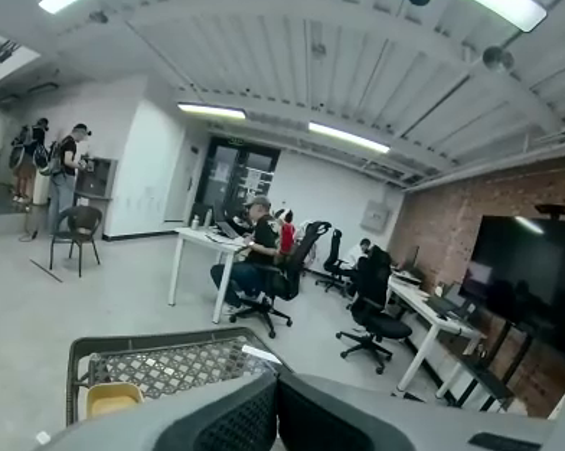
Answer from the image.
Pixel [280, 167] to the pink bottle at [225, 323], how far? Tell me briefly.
I can't answer that: there isn't a pink bottle in the photo.
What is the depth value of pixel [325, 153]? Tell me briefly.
Around 4.62 metres.
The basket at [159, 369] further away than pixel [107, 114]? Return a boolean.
False
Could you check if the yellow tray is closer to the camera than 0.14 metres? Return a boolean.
False
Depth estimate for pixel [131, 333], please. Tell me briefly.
That's 1.25 metres.
